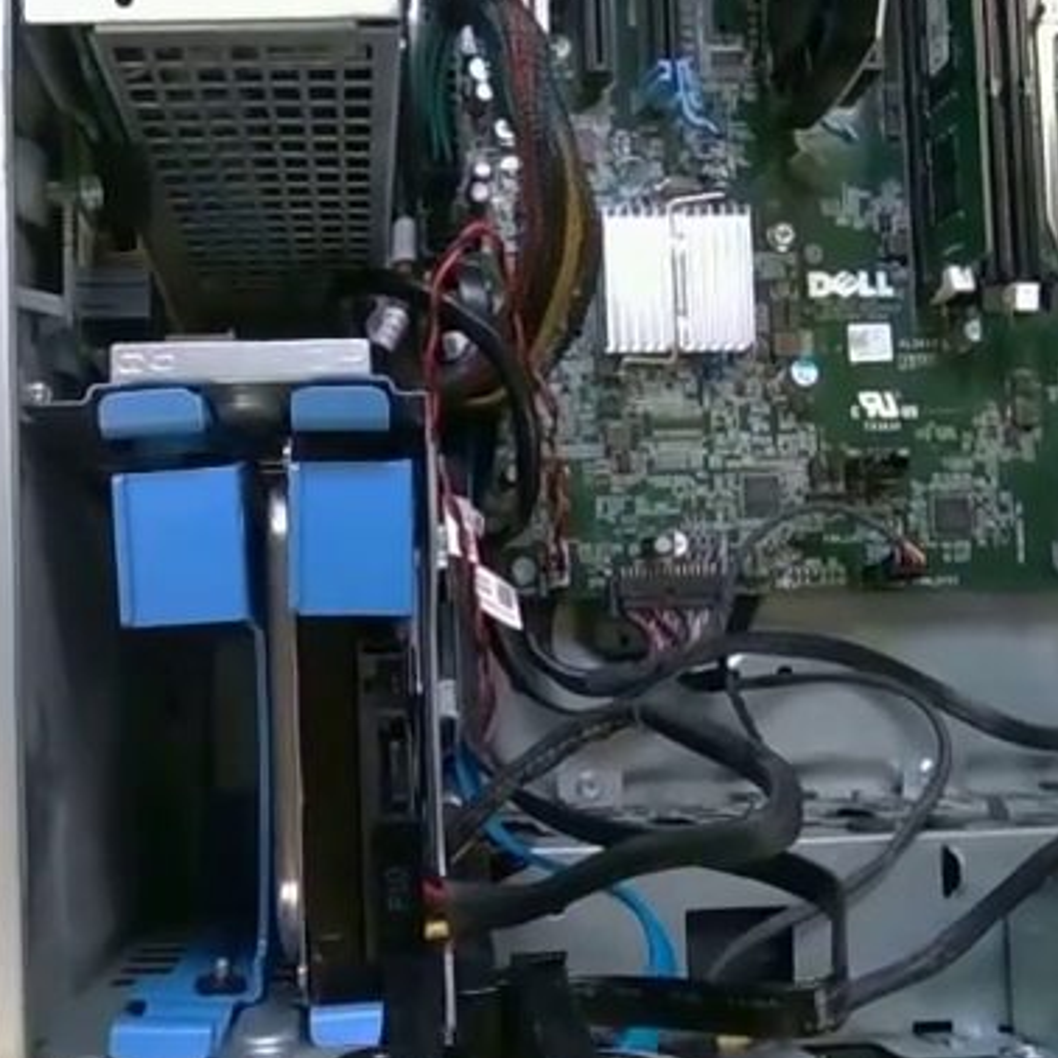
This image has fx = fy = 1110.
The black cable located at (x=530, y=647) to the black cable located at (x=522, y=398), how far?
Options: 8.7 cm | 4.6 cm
8.7 cm
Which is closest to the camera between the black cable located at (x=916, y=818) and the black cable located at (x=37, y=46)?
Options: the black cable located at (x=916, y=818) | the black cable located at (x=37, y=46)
the black cable located at (x=37, y=46)
